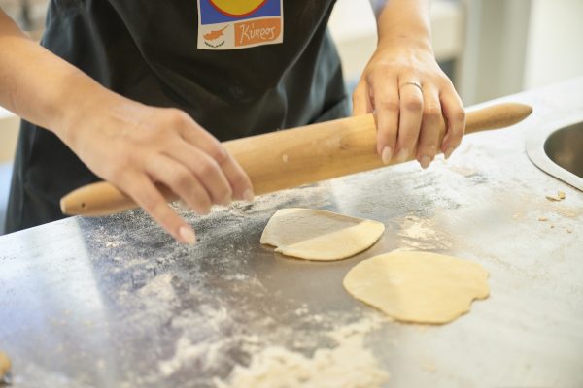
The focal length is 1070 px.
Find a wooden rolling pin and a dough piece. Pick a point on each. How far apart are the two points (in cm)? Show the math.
Wooden rolling pin: at (297, 157), depth ≈ 95.6 cm
Dough piece: at (418, 286), depth ≈ 93.5 cm
Gap across the image ≈ 15.4 cm
Depth gap = 95.6 - 93.5 = 2.1 cm
Total distance = √(gap across the image² + depth gap²) = √(15.4² + 2.1²) = 15.5 cm
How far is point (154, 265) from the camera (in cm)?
97.2
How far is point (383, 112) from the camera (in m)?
1.007
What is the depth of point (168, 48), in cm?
112.5
